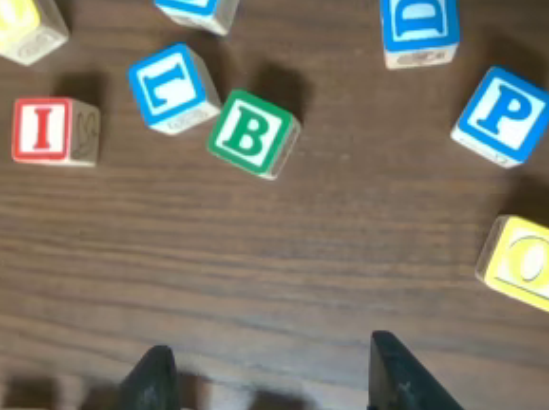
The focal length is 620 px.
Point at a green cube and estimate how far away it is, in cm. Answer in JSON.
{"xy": [255, 133], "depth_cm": 26.8}
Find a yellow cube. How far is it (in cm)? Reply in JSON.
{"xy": [530, 257], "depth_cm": 24.0}
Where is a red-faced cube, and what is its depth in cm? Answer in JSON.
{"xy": [57, 122], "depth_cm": 28.8}
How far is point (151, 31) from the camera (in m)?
0.314
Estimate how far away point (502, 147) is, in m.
0.246
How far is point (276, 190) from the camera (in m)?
0.295
